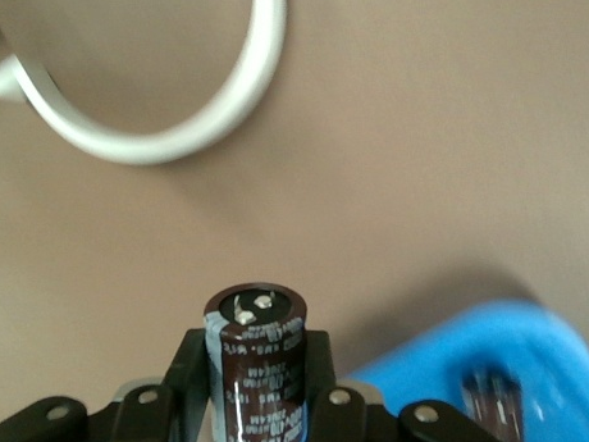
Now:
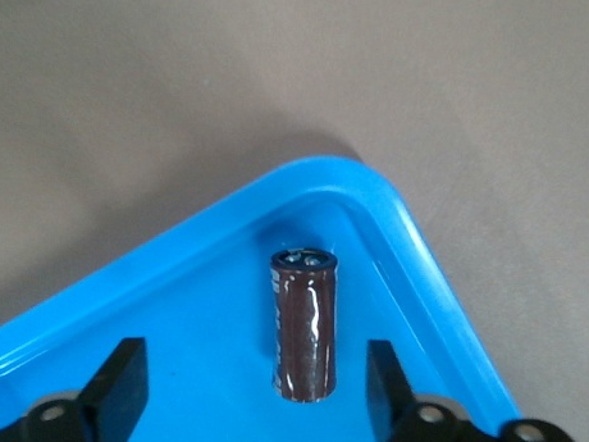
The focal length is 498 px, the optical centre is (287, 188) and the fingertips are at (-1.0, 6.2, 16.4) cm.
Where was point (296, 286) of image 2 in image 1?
[486, 405]
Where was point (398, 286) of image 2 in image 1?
out of view
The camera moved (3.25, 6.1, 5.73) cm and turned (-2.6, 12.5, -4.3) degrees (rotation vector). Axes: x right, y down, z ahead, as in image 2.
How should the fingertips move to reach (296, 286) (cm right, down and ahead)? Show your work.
Match in image 1: (486, 405)
Lens distortion: small
Corrected for the turn = (486, 405) rotated by (2.6, -12.5, 4.3) degrees = (352, 377)
Parallax in y = 377 - 286 = 91 px
Pixels from centre = 377 - 188 = 189 px
Depth = (focal length * move down - pixels from centre * move ahead) / parallax = (498 * 6.1 - 189 * 5.73) / 91 = (3037.8 - 1082.97) / 91 = 1954.83 / 91 = 21.5 cm
Right of the camera = (x - centre x) * depth / focal length = (296 - 287) * 21.5 / 498 = 0.4 cm
Down from the camera = (y - centre y) * depth / focal length = (286 - 188) * 21.5 / 498 = 4.2 cm
Offset = (right, down, depth) - fingertips = (0.4, 4.2, 21.5) - (-1.0, 6.2, 16.4) = (1.4, -2.0, 5.1) cm
Would closing now pinch that exact spot? no
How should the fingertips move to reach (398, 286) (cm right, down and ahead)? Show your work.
Match in image 1: out of view, so can't triangulate
Estimated depth ≈ 22.6 cm
Right of the camera = (x - centre x) * depth / focal length = (398 - 287) * 22.6 / 498 = 5.0 cm
Down from the camera = (y - centre y) * depth / focal length = (286 - 188) * 22.6 / 498 = 4.4 cm
Offset = (right, down, depth) - fingertips = (5.0, 4.4, 22.6) - (-1.0, 6.2, 16.4) = (6.0, -1.8, 6.2) cm
Would closing now pinch that exact spot? no
